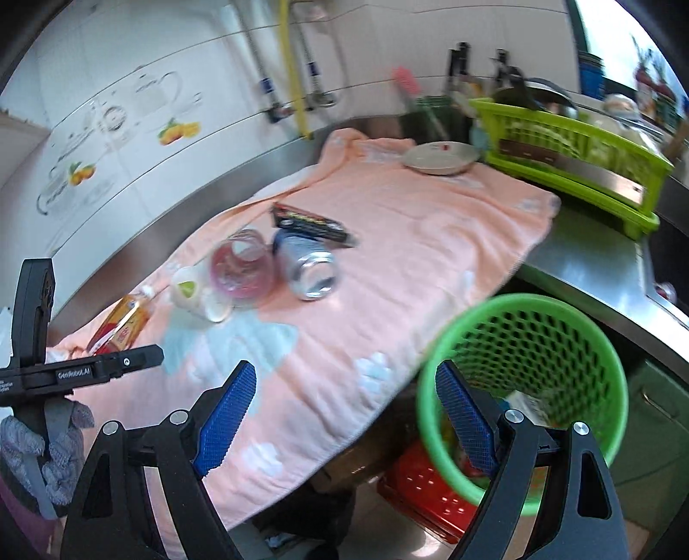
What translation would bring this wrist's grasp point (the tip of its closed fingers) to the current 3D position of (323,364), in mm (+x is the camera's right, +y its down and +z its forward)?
(-22, 35, 130)

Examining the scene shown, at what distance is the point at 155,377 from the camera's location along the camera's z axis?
295mm

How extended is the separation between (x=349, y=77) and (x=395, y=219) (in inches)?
21.65

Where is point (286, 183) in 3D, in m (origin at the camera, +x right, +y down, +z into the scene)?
(-0.138, -0.263, 0.587)

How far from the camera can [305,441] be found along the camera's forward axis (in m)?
0.216

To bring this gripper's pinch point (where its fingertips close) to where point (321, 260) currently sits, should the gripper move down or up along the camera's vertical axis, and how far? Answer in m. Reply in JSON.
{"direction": "up", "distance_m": 0.073}

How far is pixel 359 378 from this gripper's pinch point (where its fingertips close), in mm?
124

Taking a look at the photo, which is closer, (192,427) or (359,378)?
(192,427)

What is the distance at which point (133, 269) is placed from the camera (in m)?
0.456

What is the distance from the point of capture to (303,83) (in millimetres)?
526

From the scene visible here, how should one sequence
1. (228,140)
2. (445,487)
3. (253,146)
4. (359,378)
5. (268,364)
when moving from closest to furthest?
1. (359,378)
2. (268,364)
3. (445,487)
4. (228,140)
5. (253,146)

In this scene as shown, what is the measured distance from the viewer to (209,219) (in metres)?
0.544

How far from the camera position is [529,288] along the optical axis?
30.9 centimetres

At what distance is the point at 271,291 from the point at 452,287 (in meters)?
0.239

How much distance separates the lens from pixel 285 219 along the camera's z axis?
0.317m

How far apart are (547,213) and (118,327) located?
0.725m

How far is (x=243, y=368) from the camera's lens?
0.104 m

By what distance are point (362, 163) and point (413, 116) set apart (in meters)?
0.202

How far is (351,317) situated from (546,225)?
1.082 ft

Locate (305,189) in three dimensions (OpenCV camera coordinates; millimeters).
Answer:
(-90, -248, 596)

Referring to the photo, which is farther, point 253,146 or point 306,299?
point 253,146

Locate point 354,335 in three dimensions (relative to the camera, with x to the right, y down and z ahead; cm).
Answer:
(1.1, 4.4, 27.6)

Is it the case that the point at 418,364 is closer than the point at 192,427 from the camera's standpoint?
No

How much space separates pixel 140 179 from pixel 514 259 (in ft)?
2.320

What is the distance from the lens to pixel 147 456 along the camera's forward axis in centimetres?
5.3

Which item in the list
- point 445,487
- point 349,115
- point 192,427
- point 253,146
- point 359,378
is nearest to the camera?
point 192,427

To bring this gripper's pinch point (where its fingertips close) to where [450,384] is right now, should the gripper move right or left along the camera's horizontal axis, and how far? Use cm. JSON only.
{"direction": "right", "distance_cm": 4.2}
